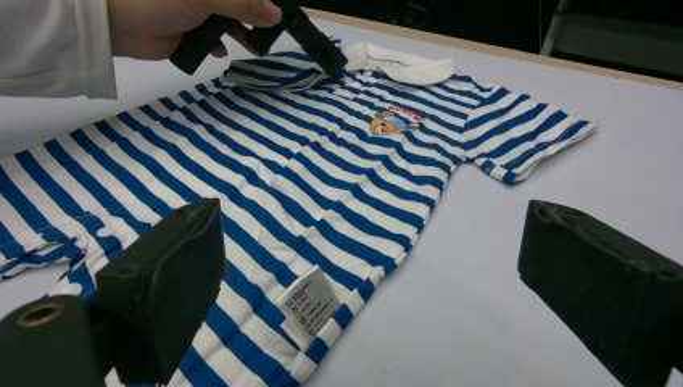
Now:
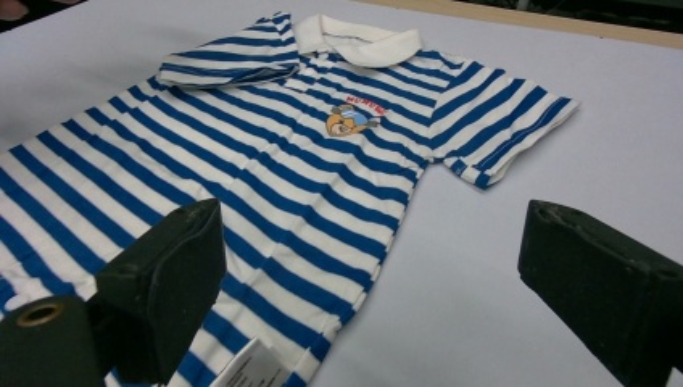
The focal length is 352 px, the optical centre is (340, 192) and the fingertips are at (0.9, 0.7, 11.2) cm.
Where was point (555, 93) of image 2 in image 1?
[575, 116]
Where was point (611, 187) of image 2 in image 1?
[625, 194]
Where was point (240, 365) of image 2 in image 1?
[303, 285]
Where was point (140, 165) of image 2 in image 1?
[207, 142]
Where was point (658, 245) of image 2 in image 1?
[660, 246]
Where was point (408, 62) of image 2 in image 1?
[442, 83]
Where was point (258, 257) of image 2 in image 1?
[310, 219]
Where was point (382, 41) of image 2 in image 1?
[420, 65]
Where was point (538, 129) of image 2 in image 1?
[560, 142]
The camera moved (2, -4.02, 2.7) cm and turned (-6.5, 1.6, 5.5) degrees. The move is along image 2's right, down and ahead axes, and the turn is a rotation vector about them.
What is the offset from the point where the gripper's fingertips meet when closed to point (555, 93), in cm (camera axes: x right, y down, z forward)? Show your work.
Same point in image 1: (575, 116)
Lens distortion: small
Without the rotation = (575, 116) rotated by (6.5, -1.6, -5.5) degrees = (559, 52)
Shift in y = 52 - 93 = -41 px
Pixels from centre = 52 - 192 = -140 px
Depth = (focal length * move down - pixels from centre * move ahead) / shift = (352 * (-4.02) - (-140) * 2.7) / (-41) = (-1415.04 - (-378)) / (-41) = -1037.04 / (-41) = 25.3 cm
Right of the camera ~ 15.6 cm
Down from the camera ~ -7.2 cm
From the fingertips = (right, down, depth) - fingertips = (15.6, -7.2, 25.3) - (0.9, 0.7, 11.2) = (14.7, -7.9, 14.1) cm
If I closed now, would that point be between the fingertips? no
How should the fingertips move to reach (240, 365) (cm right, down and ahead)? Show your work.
Same point in image 1: (303, 285)
Lens distortion: small
Without the rotation = (303, 285) rotated by (6.5, -1.6, -5.5) degrees = (301, 247)
Shift in y = 247 - 365 = -118 px
Pixels from centre = 247 - 192 = 55 px
Depth = (focal length * move down - pixels from centre * move ahead) / shift = (352 * (-4.02) - 55 * 2.7) / (-118) = (-1415.04 - 148.5) / (-118) = -1563.54 / (-118) = 13.3 cm
Right of the camera = (x - centre x) * depth / focal length = (240 - 340) * 13.3 / 352 = -3.8 cm
Down from the camera = (y - centre y) * depth / focal length = (365 - 192) * 13.3 / 352 = 6.5 cm
From the fingertips = (right, down, depth) - fingertips = (-3.8, 6.5, 13.3) - (0.9, 0.7, 11.2) = (-4.7, 5.8, 2.1) cm
If I closed now, would that point be between the fingertips? no
